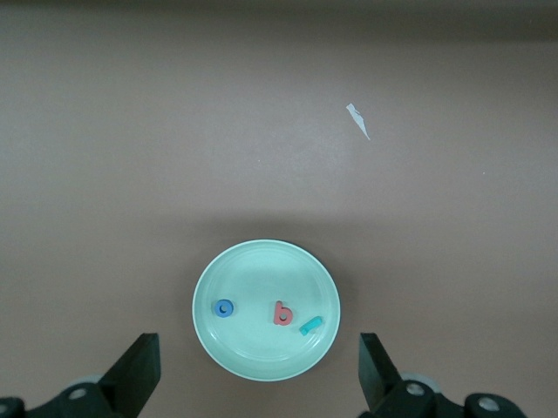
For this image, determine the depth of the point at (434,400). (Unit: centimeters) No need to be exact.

10 cm.

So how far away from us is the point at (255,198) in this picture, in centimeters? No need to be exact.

46 cm.

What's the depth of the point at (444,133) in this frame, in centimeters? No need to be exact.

45 cm.

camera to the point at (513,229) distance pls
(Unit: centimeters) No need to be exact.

46 cm.

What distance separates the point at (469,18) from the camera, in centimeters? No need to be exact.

44 cm.

